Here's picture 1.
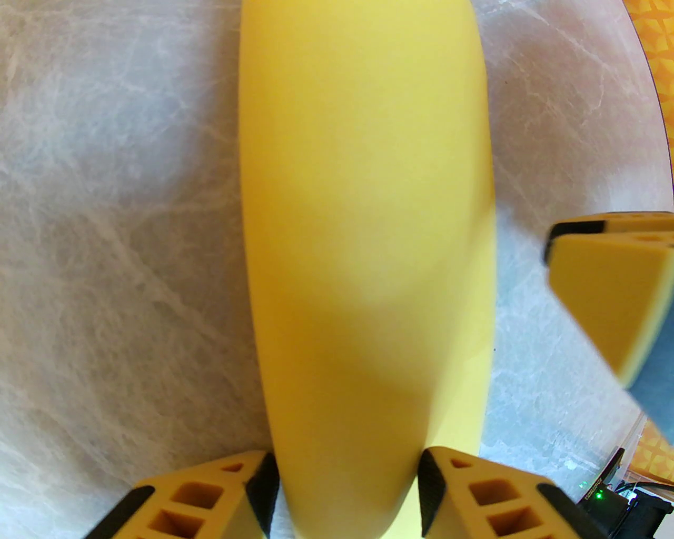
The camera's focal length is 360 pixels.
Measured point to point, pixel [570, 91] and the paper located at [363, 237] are six inches apart.
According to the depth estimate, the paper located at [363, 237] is three inches from the camera.
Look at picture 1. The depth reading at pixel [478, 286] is four inches.
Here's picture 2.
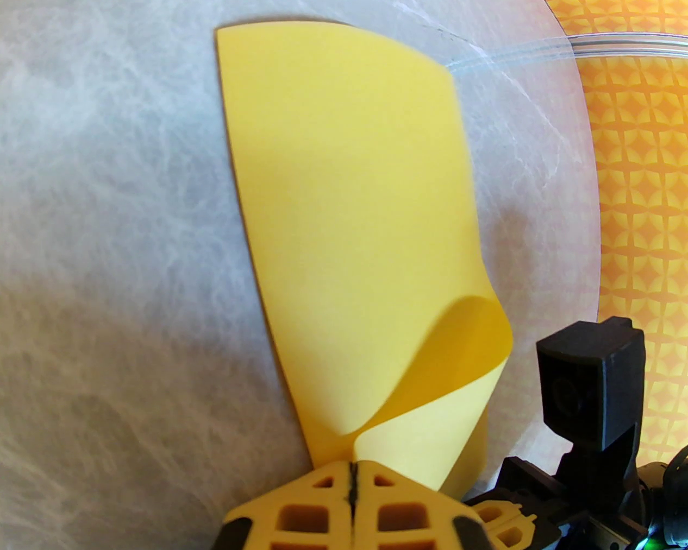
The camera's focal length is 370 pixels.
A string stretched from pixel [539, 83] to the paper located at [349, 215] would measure ten inches.
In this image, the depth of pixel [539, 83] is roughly nine inches.
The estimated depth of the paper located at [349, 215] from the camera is three inches.
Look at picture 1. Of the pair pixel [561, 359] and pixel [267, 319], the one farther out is pixel [561, 359].
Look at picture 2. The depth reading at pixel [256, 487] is three inches.
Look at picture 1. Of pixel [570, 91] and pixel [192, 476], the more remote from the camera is pixel [570, 91].
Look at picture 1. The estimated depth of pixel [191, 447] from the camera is three inches.
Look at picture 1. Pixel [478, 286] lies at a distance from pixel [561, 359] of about four inches.
